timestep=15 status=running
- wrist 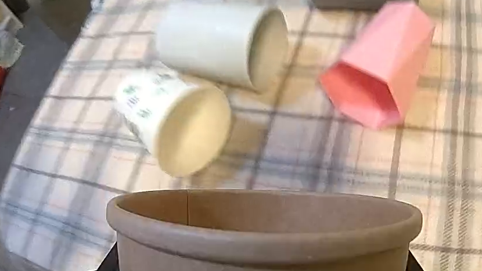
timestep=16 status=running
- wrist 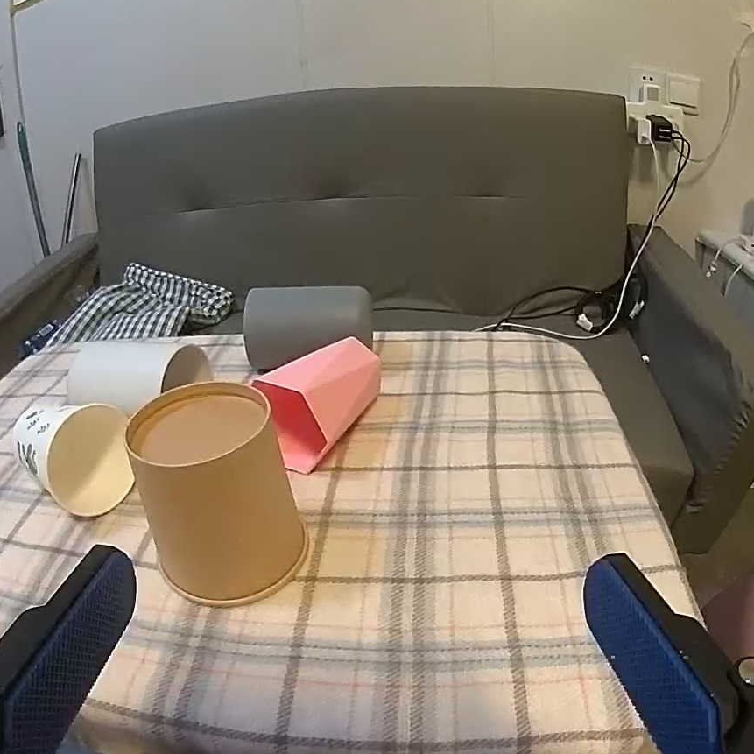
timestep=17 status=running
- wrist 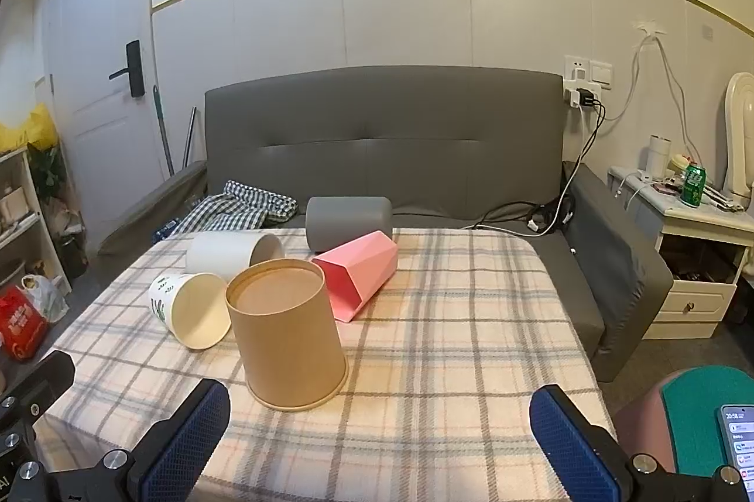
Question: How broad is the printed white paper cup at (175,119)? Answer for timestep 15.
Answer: 67 millimetres wide.

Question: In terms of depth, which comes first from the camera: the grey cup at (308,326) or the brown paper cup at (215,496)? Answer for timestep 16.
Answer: Going with the brown paper cup.

